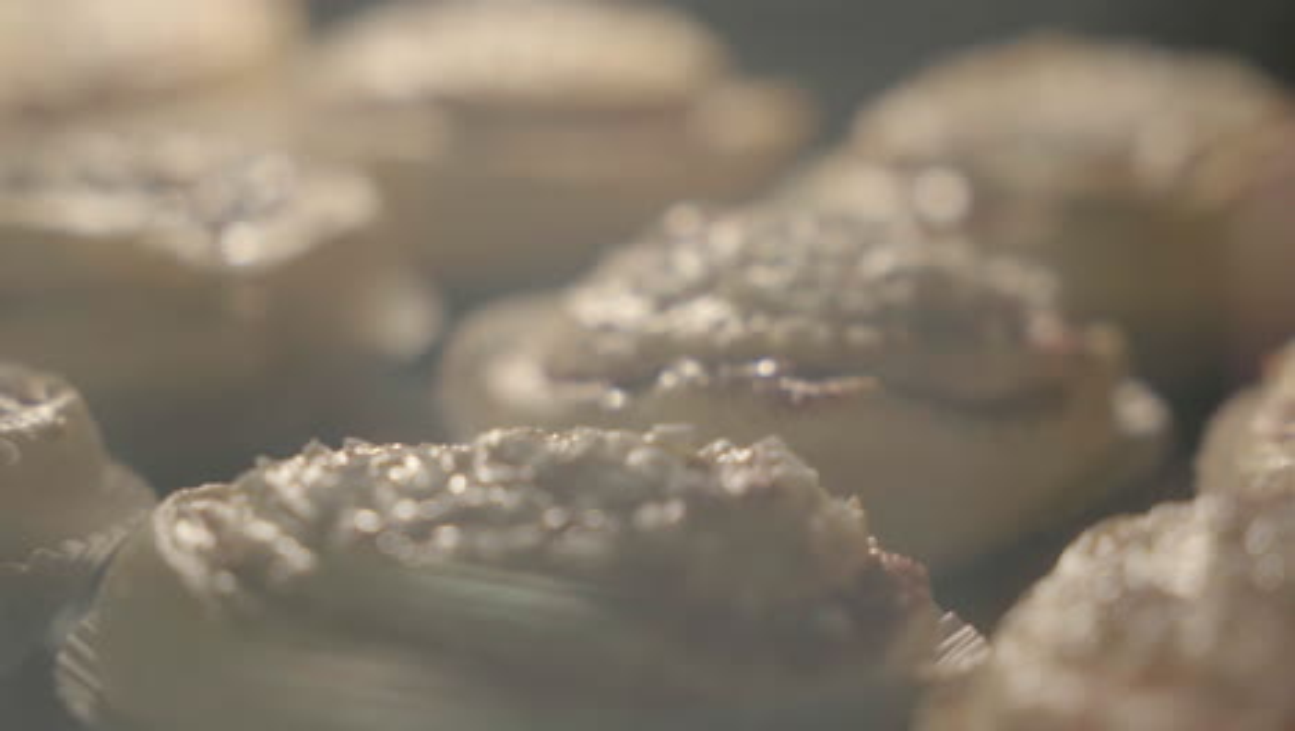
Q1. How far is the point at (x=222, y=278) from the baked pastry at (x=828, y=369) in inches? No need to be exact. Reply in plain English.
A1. Estimated: 3 in.

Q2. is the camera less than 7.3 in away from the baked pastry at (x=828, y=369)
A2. No.

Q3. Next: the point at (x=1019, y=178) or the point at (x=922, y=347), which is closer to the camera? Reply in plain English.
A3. The point at (x=922, y=347) is in front.

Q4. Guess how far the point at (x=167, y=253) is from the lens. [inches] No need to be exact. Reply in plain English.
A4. Looks like 10 in.

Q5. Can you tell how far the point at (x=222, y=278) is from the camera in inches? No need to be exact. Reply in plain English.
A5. 10 in, roughly.

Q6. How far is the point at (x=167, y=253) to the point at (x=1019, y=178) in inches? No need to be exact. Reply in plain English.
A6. Straight line: 4 in.

